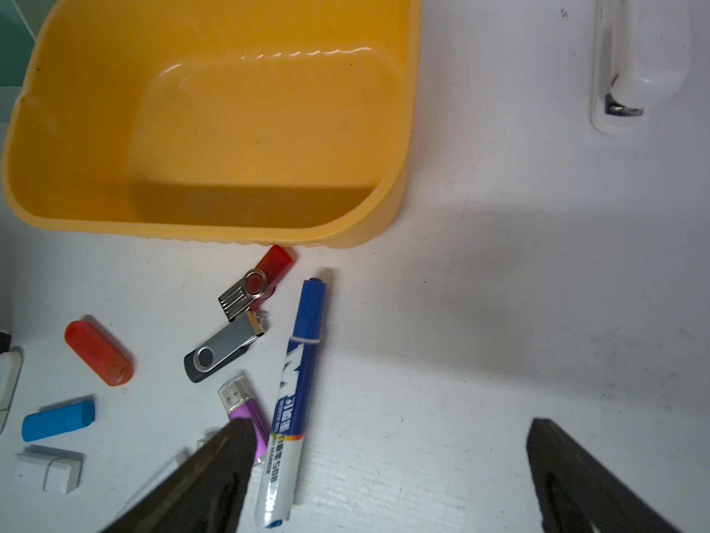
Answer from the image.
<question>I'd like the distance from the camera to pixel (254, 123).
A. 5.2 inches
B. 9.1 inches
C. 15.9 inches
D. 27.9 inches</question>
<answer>B.</answer>
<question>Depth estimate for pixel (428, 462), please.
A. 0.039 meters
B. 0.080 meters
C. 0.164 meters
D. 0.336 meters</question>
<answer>C.</answer>
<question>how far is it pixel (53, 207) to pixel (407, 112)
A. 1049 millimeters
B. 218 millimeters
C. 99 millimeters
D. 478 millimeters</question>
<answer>B.</answer>
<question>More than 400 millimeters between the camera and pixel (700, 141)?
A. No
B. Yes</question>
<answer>A.</answer>
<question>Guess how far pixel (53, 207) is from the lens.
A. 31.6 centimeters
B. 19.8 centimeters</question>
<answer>B.</answer>
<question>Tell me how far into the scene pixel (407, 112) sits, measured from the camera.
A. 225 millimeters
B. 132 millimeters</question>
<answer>B.</answer>
